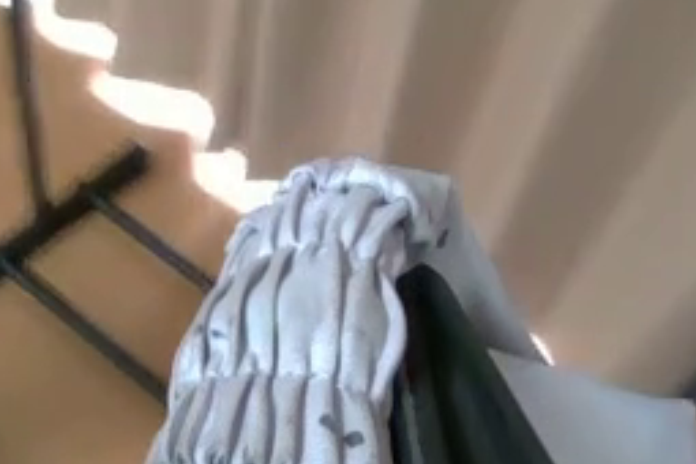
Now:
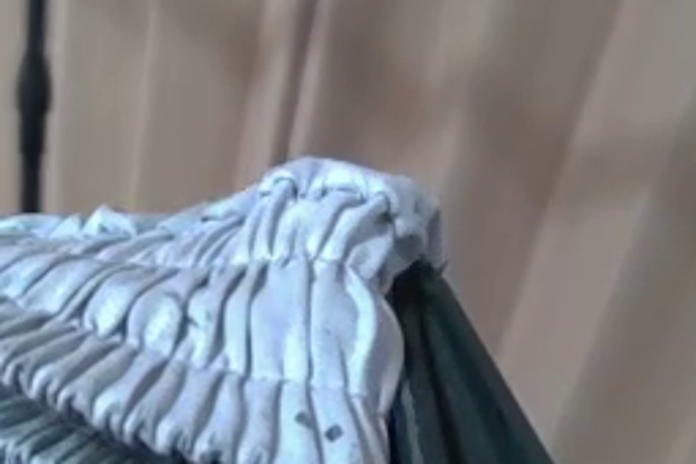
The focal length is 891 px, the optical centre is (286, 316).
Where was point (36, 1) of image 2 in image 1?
out of view
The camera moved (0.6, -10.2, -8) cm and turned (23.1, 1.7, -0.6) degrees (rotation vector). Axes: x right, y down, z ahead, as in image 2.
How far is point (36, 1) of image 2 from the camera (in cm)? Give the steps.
In image 1: out of view, so can't triangulate
Depth ≈ 98.9 cm
